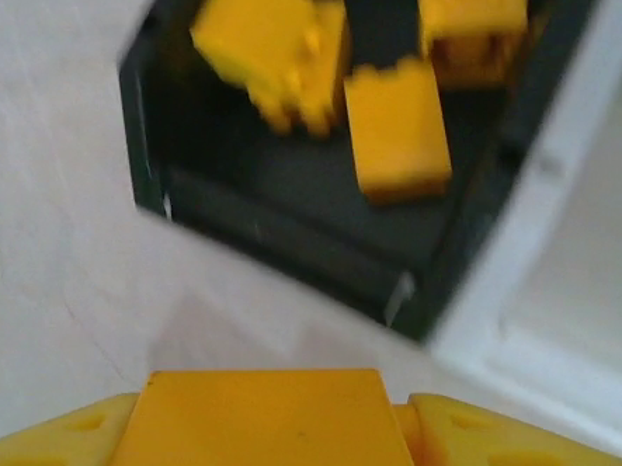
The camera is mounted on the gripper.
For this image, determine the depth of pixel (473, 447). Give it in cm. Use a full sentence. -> Pixel (473, 447) is at a depth of 7.4 centimetres.
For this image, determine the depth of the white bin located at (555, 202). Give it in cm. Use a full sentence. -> The white bin located at (555, 202) is at a depth of 13.8 centimetres.
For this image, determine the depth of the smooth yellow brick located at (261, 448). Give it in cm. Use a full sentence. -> The smooth yellow brick located at (261, 448) is at a depth of 7.0 centimetres.
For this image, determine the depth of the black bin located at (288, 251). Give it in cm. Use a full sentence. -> The black bin located at (288, 251) is at a depth of 19.2 centimetres.
